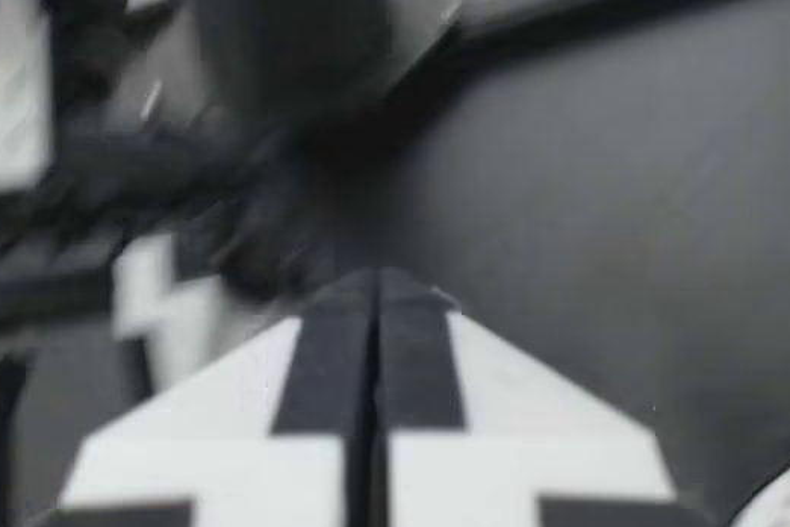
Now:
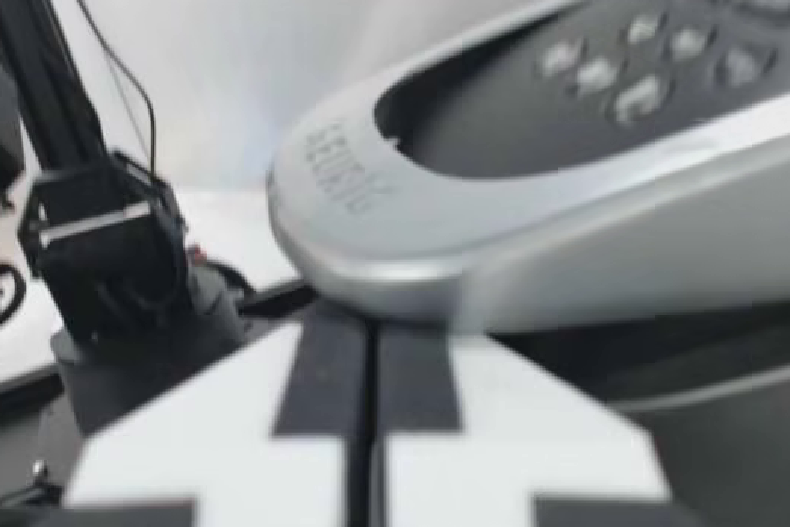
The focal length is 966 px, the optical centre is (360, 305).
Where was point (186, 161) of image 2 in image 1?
out of view
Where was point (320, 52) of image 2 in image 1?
out of view
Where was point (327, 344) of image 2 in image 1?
on the gripper
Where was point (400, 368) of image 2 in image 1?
on the gripper
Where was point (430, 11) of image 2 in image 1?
out of view
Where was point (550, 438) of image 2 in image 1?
on the gripper
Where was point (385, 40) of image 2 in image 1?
out of view
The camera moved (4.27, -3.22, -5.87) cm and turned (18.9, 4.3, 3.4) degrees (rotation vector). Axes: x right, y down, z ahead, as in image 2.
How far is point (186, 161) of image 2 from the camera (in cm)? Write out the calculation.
In image 1: out of view, so can't triangulate
Depth by eye ≈ 94.1 cm
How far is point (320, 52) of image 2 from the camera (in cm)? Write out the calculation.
In image 1: out of view, so can't triangulate
Depth by eye ≈ 86.8 cm
